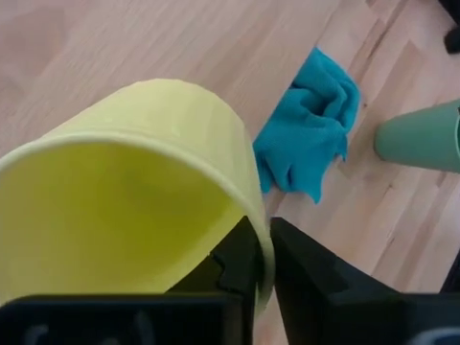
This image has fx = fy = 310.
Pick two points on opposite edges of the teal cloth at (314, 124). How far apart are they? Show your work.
Actual size ≈ 15.1 cm
Edges: (278, 185), (345, 73)
Apparent size = √((345 − 278)² + (185 − 73)²) = 131 px
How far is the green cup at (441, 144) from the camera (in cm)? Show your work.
Actual size ≈ 7.2 cm
Edges: (438, 169), (448, 102)
Apparent size = √((448 − 438)² + (169 − 102)²) = 68 px
Depth = focal length × actual size ÷ apparent size = 310 × 7.2 ÷ 68 = 32.8 cm
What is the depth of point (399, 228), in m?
0.445
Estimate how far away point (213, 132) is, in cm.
10.1
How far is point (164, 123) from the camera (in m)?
0.089
